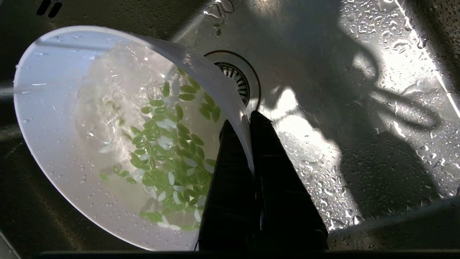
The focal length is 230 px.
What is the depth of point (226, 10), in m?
0.281
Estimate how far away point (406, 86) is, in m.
0.243
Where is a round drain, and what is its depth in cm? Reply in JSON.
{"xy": [234, 66], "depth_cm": 30.5}
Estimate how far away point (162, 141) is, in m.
0.148
